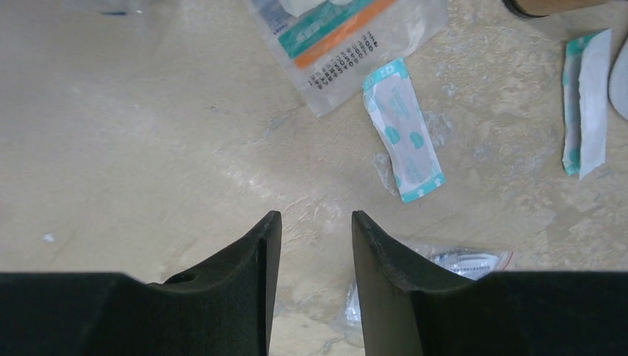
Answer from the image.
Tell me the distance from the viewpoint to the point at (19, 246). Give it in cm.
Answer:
20.7
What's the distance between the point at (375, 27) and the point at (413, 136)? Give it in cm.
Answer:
6.6
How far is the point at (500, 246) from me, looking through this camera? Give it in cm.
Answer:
24.0
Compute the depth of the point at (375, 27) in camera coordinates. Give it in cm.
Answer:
17.8
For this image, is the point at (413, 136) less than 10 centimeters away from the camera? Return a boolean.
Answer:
False
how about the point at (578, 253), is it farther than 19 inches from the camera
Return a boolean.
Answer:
False
